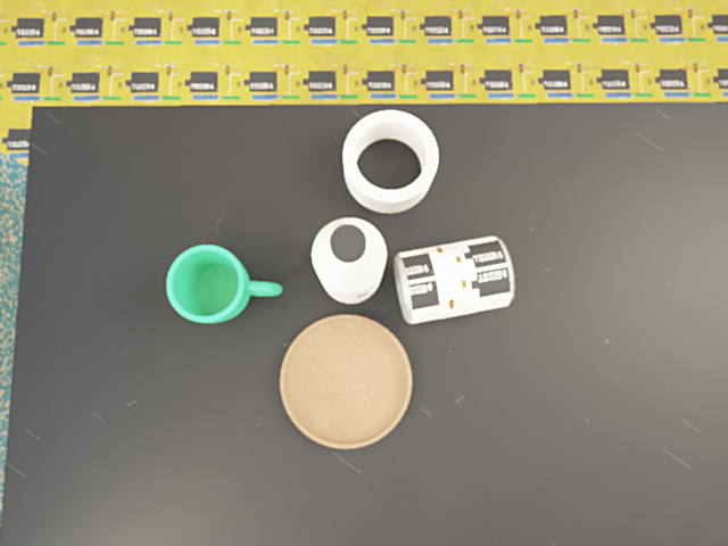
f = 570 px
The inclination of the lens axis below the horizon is 82°.
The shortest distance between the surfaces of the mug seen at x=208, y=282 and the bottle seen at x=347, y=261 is 1.6 inches.
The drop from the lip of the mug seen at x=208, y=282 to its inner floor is 2.4 inches.
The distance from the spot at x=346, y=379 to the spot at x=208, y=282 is 7.2 inches.
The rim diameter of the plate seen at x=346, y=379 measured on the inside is 5.1 inches.
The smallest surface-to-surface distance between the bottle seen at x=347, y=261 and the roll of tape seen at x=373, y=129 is 1.7 inches.
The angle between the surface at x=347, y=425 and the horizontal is 0°.
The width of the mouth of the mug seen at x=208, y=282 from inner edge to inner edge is 2.6 inches.
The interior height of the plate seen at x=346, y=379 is 0.3 inches.
